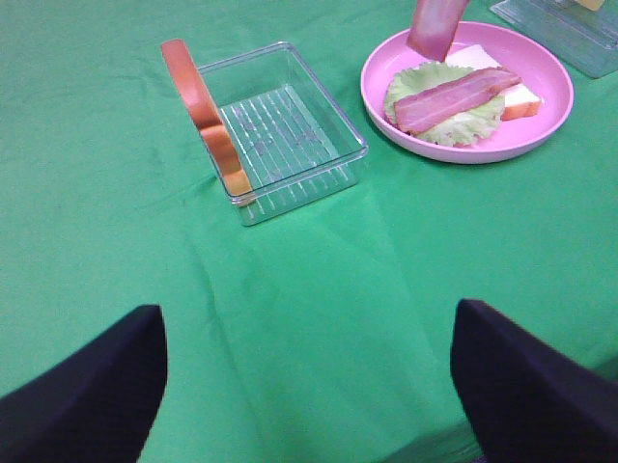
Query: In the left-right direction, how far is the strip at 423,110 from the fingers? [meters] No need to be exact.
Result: Just about 0.12 meters to the right.
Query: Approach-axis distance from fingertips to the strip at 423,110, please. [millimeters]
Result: That'd be 366 millimeters.
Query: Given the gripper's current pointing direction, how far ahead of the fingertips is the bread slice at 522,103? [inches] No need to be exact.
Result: The bread slice at 522,103: 15 inches.
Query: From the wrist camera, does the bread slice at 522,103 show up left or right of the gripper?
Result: Confirmed: right.
